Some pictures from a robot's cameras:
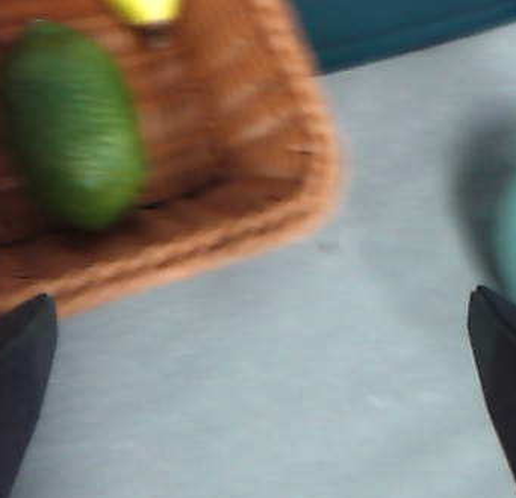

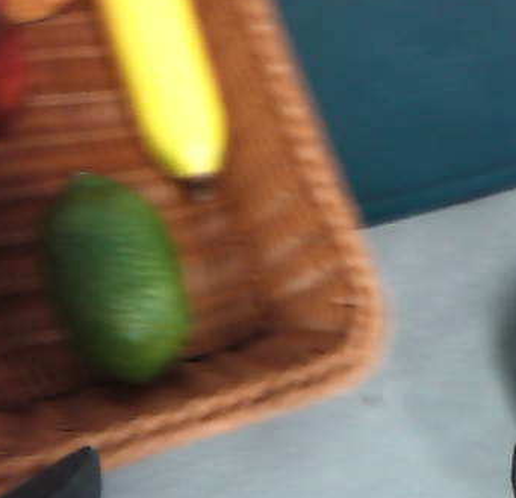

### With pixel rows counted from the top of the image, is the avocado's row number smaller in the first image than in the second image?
yes

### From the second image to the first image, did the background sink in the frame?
no

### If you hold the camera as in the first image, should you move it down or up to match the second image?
up

